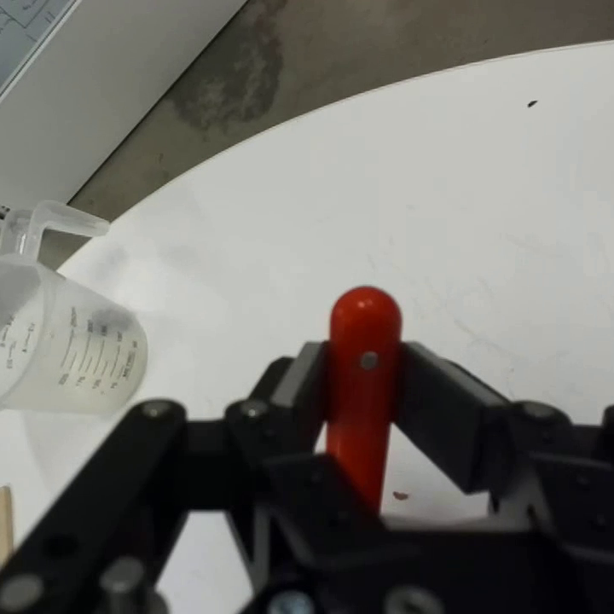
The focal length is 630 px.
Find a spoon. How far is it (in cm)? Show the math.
Location: (365, 320)
Endpoints: (330, 396), (394, 401)
Size in the image = √((394 − 330)² + (401 − 396)²) = 64 px
Actual size ≈ 1.6 cm
Depth = focal length × actual size ÷ size in the image = 630 × 1.6 ÷ 64 = 15.8 cm
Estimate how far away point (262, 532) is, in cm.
10.1
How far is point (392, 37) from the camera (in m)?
1.246
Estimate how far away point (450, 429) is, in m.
0.136
